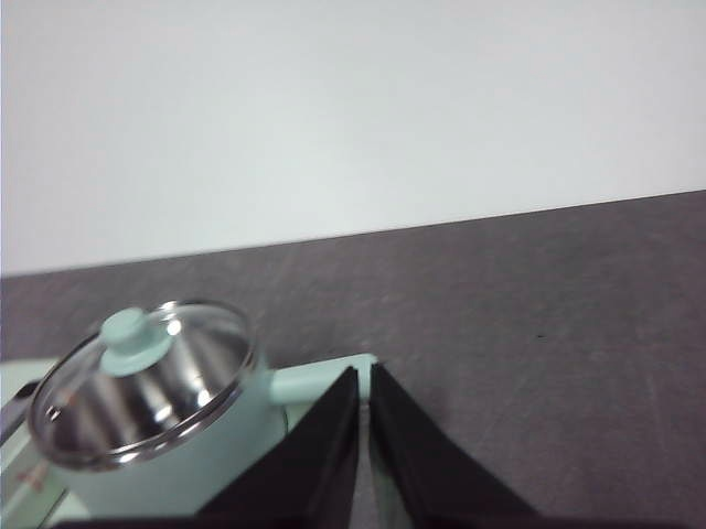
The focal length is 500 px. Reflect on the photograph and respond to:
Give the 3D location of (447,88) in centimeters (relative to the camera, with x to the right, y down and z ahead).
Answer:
(11.7, -23.8, 68.0)

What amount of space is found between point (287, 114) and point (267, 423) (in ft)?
1.648

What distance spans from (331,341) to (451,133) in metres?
0.348

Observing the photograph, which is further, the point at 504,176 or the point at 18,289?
the point at 18,289

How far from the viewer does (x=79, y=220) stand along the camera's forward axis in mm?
882

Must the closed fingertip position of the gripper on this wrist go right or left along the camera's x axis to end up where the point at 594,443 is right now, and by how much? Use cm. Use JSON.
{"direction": "right", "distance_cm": 18.4}

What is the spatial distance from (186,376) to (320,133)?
1.520ft

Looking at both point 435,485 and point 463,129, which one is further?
point 463,129

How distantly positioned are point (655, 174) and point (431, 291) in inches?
14.56

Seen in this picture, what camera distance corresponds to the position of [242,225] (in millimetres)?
840

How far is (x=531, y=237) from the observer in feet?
2.269

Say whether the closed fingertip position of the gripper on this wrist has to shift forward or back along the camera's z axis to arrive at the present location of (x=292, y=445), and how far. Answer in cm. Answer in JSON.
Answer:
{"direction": "back", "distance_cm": 4.0}

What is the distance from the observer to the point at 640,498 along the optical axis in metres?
0.353

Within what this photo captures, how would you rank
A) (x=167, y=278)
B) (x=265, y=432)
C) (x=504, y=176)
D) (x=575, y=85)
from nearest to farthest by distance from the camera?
(x=265, y=432) < (x=575, y=85) < (x=504, y=176) < (x=167, y=278)

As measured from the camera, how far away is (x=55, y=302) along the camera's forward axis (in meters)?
0.811

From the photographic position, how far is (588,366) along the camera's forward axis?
0.469 metres

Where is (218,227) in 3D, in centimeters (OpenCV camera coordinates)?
(-24.4, -6.0, 85.0)

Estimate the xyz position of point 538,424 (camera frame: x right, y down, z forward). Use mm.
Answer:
(150, 138, 424)

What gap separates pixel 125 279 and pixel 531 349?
2.164ft

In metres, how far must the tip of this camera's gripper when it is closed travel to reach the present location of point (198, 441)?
0.221

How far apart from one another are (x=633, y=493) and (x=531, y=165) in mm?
477

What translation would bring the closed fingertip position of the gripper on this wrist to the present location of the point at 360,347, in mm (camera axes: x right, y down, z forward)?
(-3, 66, 435)

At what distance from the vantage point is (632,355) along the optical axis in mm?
470

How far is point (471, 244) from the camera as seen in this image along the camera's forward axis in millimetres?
709

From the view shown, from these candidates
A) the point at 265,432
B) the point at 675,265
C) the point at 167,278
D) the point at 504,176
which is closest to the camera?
the point at 265,432

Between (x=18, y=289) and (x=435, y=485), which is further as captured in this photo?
(x=18, y=289)

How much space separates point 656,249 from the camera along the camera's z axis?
24.00 inches
